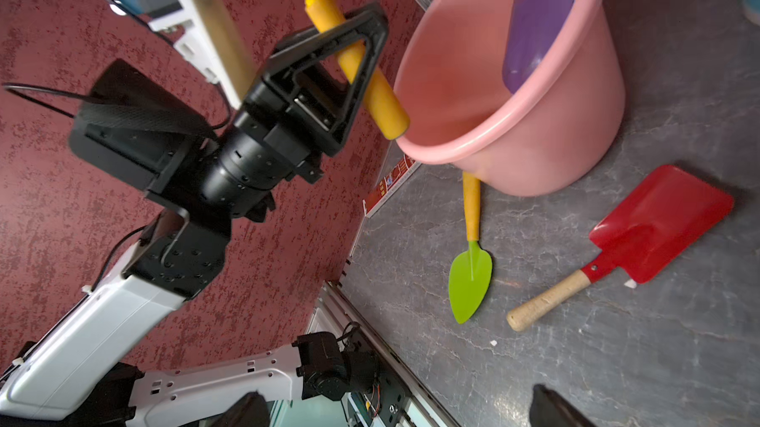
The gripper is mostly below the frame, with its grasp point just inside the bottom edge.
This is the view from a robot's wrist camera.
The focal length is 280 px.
Query: What's the remaining forward stroke to the red scoop @ x=660, y=223, in cm? Use a full sentence.
Result: The gripper's remaining advance to be level with the red scoop @ x=660, y=223 is 18.5 cm.
Query: Closer to the jaws, the green trowel @ x=470, y=279 or is it the pink bucket @ x=542, y=144? Use a full sentence.
Result: Between the green trowel @ x=470, y=279 and the pink bucket @ x=542, y=144, the end effector is closest to the pink bucket.
Query: Does the end effector need a leftward or rightward shift to align with the red scoop @ x=660, y=223? Use a full sentence.
Result: To reach the red scoop @ x=660, y=223, the hand has to go right.
